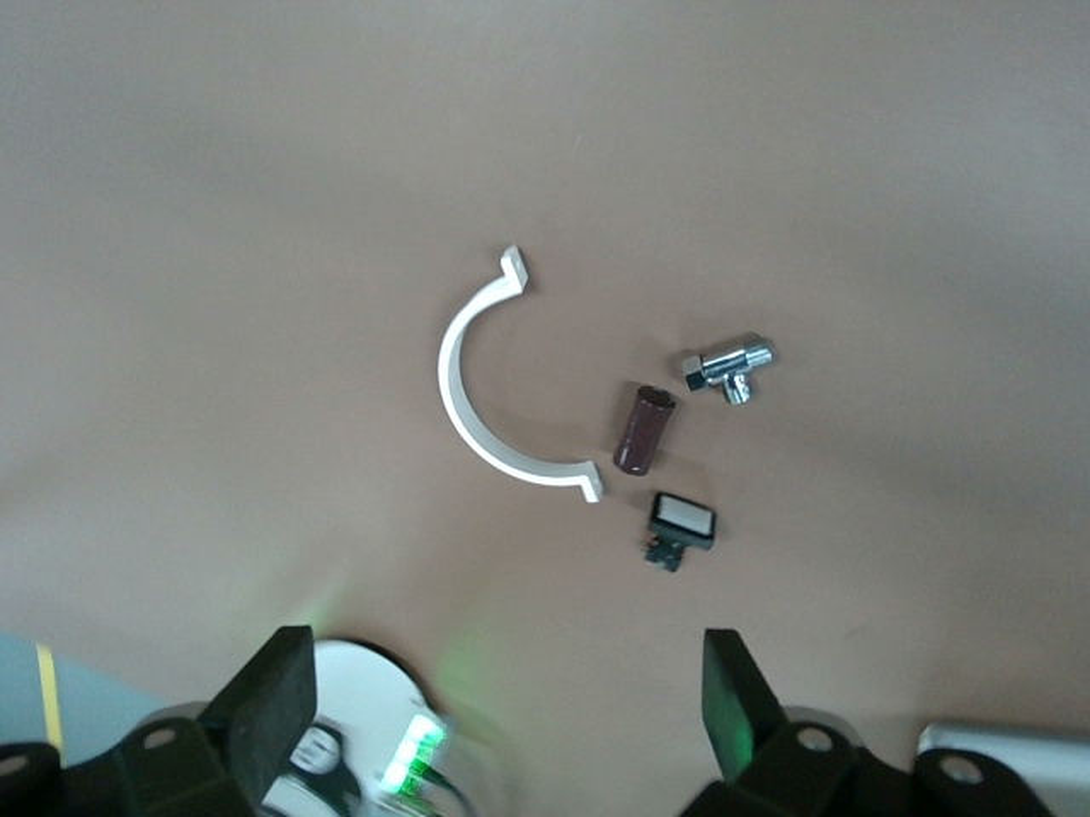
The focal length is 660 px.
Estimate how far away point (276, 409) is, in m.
0.571
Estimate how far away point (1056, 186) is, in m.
0.375
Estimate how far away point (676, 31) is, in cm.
38.2
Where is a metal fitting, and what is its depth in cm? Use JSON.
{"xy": [724, 370], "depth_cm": 44.6}
